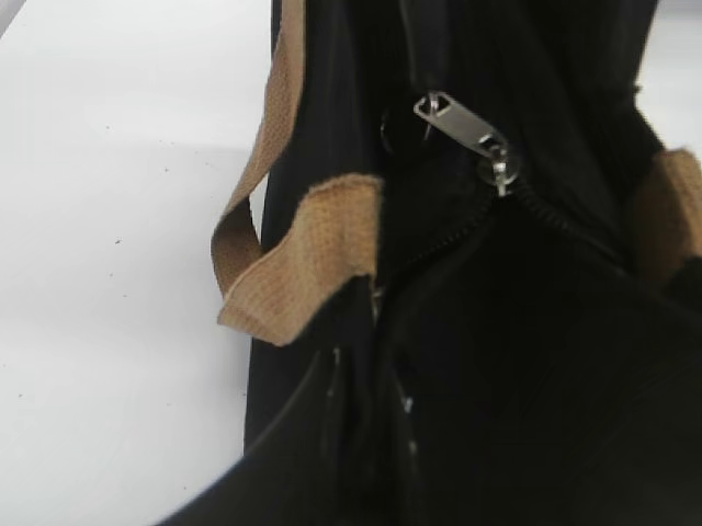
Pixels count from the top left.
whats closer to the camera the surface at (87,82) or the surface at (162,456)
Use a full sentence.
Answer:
Looking at the surface at (87,82) and the surface at (162,456), the camera sits closer to the surface at (162,456).
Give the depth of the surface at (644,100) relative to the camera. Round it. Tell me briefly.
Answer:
The depth at the surface at (644,100) is 35 cm.
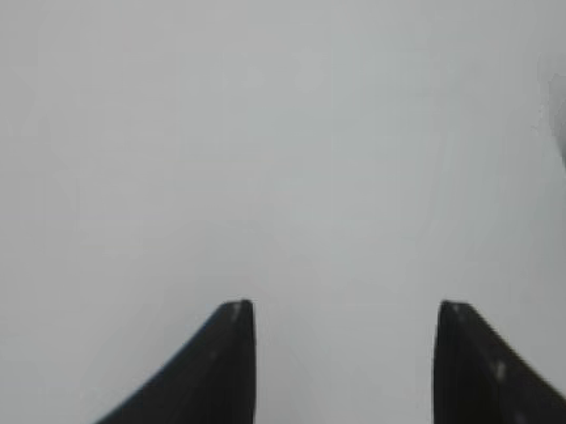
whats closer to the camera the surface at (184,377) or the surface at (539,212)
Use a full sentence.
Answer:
Looking at the surface at (184,377) and the surface at (539,212), the camera sits closer to the surface at (184,377).
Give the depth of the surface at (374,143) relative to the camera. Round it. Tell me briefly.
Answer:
The depth at the surface at (374,143) is 47 cm.
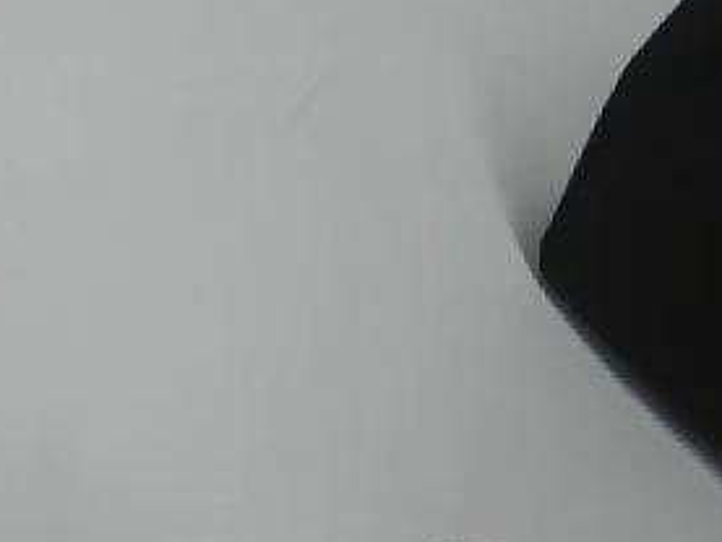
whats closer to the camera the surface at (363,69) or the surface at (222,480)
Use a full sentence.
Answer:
Looking at the surface at (363,69) and the surface at (222,480), the camera sits closer to the surface at (222,480).
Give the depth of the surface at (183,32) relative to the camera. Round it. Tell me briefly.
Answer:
The depth at the surface at (183,32) is 55 cm.
